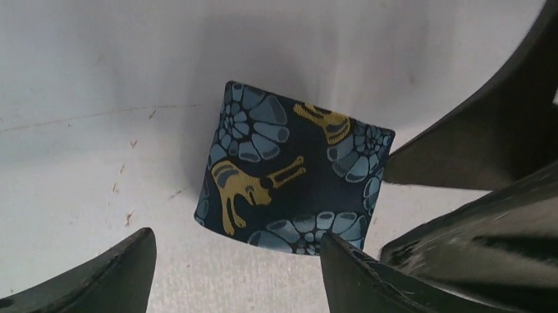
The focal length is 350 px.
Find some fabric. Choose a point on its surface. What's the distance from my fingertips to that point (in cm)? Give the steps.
Where the fingertips would meet: at (234, 239), depth ≈ 14.9 cm
Fabric: at (299, 157), depth ≈ 15.7 cm
Ahead = object depth − fingertip depth = 15.7 − 14.9 = 0.8 cm
Right of the fingertips ≈ 2.9 cm
Down from the fingertips ≈ -3.5 cm
Straight-line distance = √(ahead² + right² + down²) = √(0.8² + 2.9² + (-3.5)²) = 4.6 cm
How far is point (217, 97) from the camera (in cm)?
20.5
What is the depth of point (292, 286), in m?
0.254
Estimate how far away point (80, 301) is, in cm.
8.0
